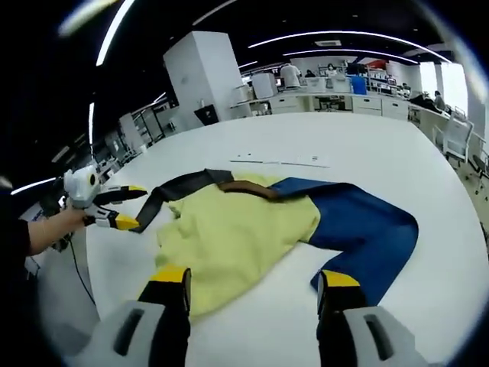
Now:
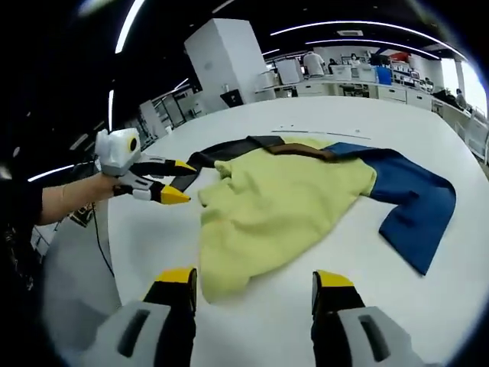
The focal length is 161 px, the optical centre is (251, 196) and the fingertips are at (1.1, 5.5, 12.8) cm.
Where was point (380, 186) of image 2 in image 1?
[322, 231]
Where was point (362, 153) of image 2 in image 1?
[310, 190]
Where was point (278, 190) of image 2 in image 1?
[219, 236]
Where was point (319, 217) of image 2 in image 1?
[250, 267]
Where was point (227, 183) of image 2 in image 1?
[177, 225]
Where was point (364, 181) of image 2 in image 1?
[303, 226]
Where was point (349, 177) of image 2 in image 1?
[288, 221]
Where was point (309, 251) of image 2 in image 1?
[235, 300]
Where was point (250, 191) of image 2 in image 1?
[195, 236]
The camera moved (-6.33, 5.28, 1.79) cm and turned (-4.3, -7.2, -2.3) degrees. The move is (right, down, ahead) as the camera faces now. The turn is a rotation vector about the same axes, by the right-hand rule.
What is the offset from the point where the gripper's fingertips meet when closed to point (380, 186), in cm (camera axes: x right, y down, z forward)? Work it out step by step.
Match in image 1: (322, 231)
Lens distortion: too large to triangulate
Depth by eye ≈ 18.1 cm
Right of the camera ≈ 18.7 cm
Down from the camera ≈ -1.5 cm
Offset = (right, down, depth) − fingertips = (18.7, -1.5, 18.1) − (1.1, 5.5, 12.8) = (17.6, -7.0, 5.3) cm
Is that point where the fingertips would close? no
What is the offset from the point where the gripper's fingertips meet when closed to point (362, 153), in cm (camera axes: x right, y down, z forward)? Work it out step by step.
Match in image 1: (310, 190)
Lens distortion: too large to triangulate
Depth by eye ≈ 23.2 cm
Right of the camera ≈ 19.8 cm
Down from the camera ≈ -7.7 cm
Offset = (right, down, depth) − fingertips = (19.8, -7.7, 23.2) − (1.1, 5.5, 12.8) = (18.7, -13.2, 10.4) cm
Is that point where the fingertips would close? no
